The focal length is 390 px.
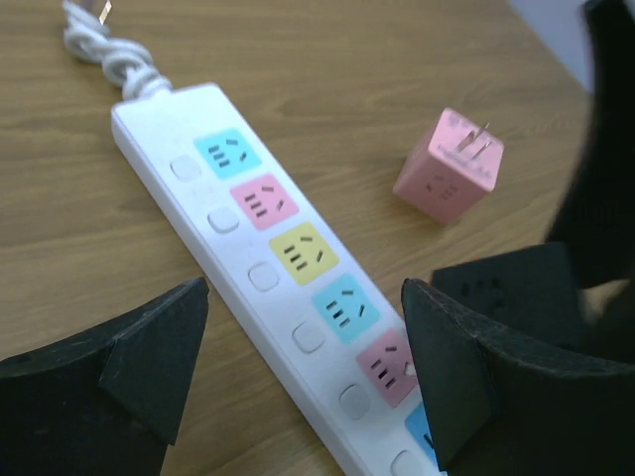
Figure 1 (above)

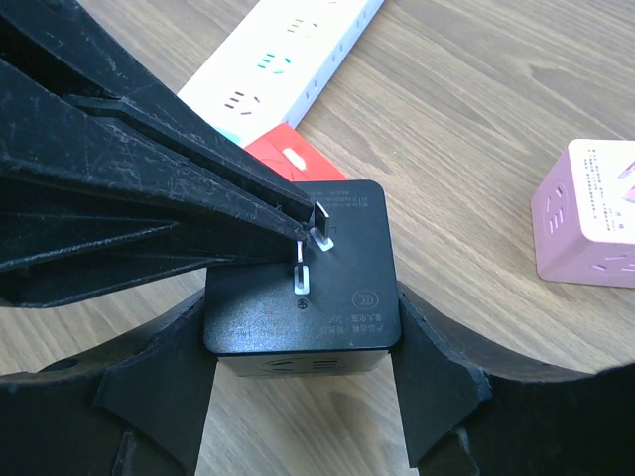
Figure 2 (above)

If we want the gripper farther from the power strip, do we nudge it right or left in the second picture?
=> Right
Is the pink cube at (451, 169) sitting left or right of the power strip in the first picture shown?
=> Right
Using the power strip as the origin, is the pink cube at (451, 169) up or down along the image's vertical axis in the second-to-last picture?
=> Up
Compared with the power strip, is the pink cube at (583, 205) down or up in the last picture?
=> Down
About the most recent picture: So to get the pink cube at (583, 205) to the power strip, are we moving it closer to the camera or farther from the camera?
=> Farther
